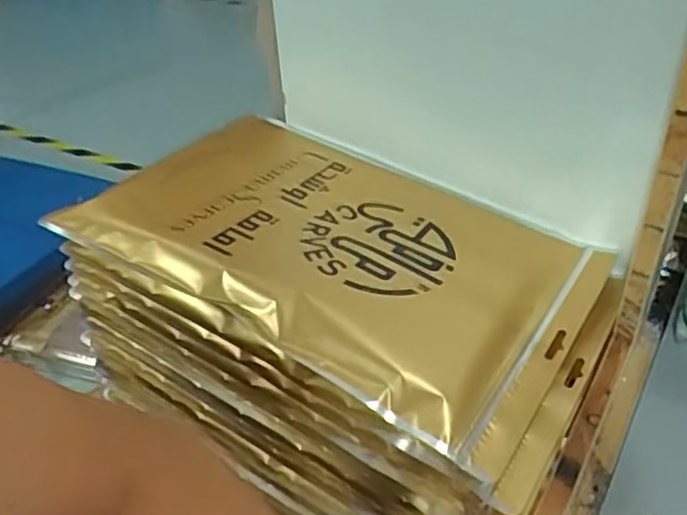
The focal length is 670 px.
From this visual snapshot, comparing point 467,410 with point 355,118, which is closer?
point 467,410

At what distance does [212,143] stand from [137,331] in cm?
16.6

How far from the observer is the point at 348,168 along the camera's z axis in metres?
0.569

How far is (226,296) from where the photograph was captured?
17.06 inches

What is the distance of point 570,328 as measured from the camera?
0.450 metres

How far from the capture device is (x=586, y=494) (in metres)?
0.411

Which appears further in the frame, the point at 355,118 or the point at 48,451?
the point at 355,118

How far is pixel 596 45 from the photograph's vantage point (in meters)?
0.404

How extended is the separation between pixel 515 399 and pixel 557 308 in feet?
0.299

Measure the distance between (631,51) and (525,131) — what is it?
0.307 ft

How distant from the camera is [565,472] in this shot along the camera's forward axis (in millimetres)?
406

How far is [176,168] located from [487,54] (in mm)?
298

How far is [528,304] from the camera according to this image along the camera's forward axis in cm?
45.0

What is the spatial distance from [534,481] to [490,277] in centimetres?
13.1

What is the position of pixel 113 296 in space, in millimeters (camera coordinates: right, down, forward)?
(-165, 28, 488)

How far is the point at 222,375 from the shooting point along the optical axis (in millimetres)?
461

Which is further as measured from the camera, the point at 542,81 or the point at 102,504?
the point at 542,81

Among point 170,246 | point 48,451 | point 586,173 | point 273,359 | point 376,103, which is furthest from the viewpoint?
point 376,103

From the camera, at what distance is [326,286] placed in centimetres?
44.5

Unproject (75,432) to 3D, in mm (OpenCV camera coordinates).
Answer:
(-113, 74, 289)

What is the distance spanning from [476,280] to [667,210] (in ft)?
0.431

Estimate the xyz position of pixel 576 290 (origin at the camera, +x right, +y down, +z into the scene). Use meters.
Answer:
(0.169, 0.024, 0.478)

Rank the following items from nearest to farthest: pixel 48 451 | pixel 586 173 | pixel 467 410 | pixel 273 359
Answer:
pixel 48 451 → pixel 467 410 → pixel 273 359 → pixel 586 173
